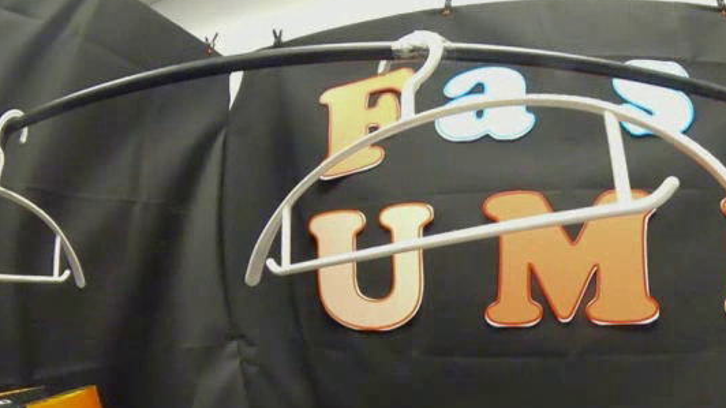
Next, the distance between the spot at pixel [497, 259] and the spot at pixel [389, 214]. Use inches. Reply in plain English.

The distance from the spot at pixel [497, 259] to the spot at pixel [389, 214] is 12.3 inches.

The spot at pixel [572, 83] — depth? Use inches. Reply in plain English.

The camera sees the spot at pixel [572, 83] at a depth of 39.0 inches.

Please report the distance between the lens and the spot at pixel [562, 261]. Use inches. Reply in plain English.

The camera is separated from the spot at pixel [562, 261] by 34.2 inches.

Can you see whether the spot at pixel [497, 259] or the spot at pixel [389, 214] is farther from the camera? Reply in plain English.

Of the pair the spot at pixel [497, 259] and the spot at pixel [389, 214], the one farther out is the spot at pixel [389, 214].

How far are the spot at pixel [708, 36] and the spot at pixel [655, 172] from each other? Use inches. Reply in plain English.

The estimated distance from the spot at pixel [655, 172] to the spot at pixel [708, 36] is 21.7 inches.

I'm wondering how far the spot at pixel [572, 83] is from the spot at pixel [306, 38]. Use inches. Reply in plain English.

Between the spot at pixel [306, 38] and the spot at pixel [572, 83], the distance is 35.3 inches.

